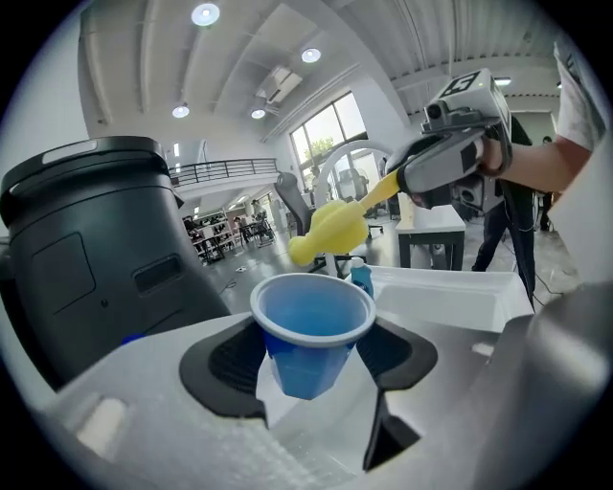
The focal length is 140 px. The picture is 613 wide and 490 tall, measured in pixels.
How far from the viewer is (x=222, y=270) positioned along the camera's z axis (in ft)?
9.223

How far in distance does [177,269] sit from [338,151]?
1.421 ft

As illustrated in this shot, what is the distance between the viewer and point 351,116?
372.4 cm

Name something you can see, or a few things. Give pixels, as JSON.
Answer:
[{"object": "blue plastic cup", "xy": [311, 329]}]

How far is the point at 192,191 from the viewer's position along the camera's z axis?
12.816 ft

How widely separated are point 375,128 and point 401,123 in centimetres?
71.7

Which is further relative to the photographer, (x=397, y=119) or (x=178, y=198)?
(x=397, y=119)

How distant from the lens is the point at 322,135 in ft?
15.250

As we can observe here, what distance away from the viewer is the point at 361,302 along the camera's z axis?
0.097 m

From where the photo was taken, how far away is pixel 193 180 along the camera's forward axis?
3.997m

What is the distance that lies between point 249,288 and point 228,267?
150.6cm

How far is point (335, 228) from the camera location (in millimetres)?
84

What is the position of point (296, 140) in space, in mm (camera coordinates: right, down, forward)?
(-525, -4195, 5348)

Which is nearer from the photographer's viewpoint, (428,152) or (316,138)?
(428,152)

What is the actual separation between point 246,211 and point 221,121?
3.646 metres

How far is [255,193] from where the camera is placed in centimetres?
595.0

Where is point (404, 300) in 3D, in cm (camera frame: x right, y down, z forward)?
(23.9, 15.0, 30.7)

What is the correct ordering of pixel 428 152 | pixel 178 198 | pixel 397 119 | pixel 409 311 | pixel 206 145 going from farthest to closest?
1. pixel 206 145
2. pixel 397 119
3. pixel 178 198
4. pixel 409 311
5. pixel 428 152
